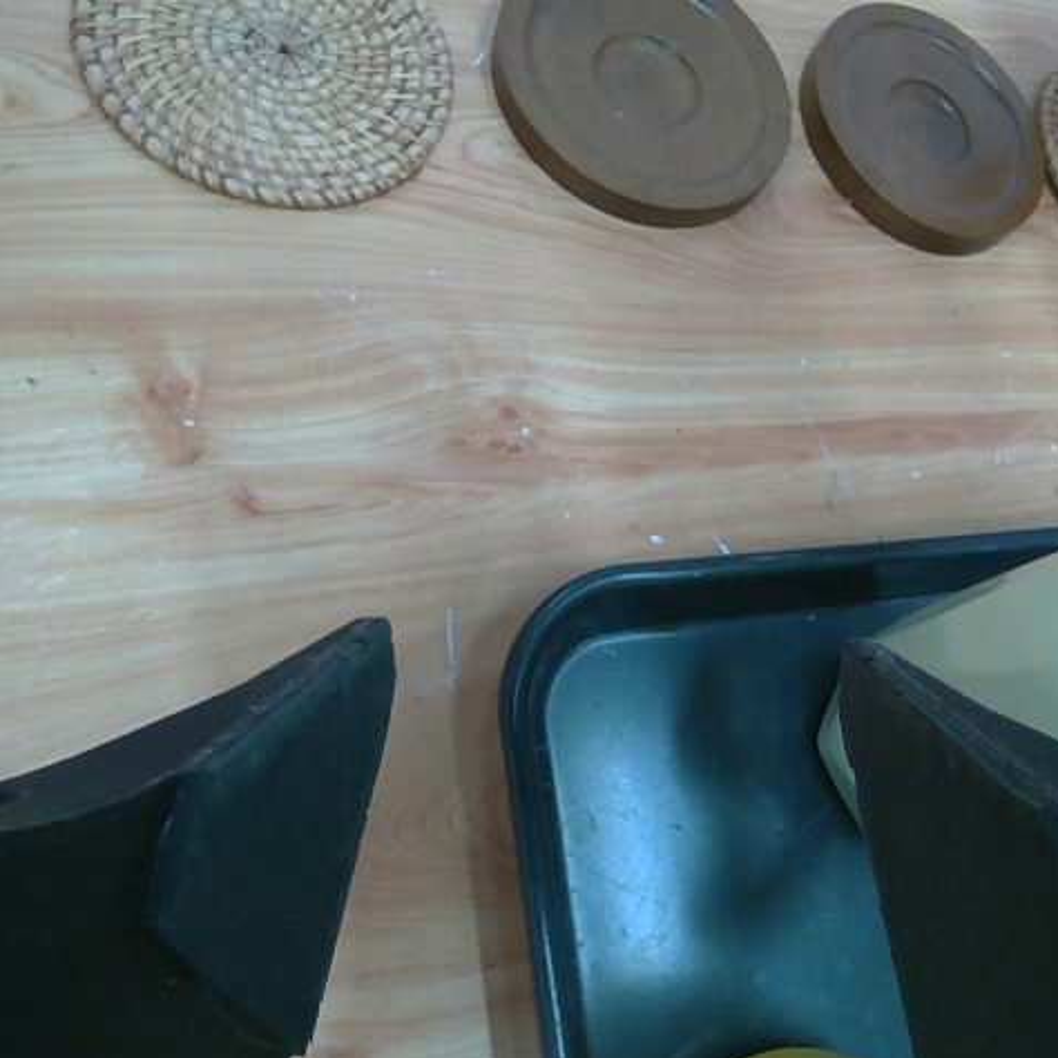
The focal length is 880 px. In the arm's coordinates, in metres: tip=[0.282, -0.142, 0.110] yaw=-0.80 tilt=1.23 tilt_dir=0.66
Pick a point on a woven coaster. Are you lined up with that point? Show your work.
Woven coaster: at (275, 101)
Going straight down, the gripper lands at: (519, 711)
Gap right in the picture: about -0.084 m
Gap up in the picture: about 0.175 m
Picture right, in the arm's axes = (cos(yaw), sin(yaw)) = (cos(-0.80), sin(-0.80)) = (0.697, -0.717)
Picture up, in the arm's axes = (-sin(yaw), cos(yaw)) = (0.717, 0.697)
Move = gap right * picture right + gap up * picture up = -0.084 * (0.697, -0.717) + 0.175 * (0.717, 0.697) = (0.067, 0.182) m
Target = tip + move = (0.282, -0.142) + (0.067, 0.182) = (0.349, 0.040) m
Length of the move = sqrt(0.067^2 + 0.182^2) = 0.194 m
Lined up (within 0.02 m)? 0.194 >= 0.02, so no
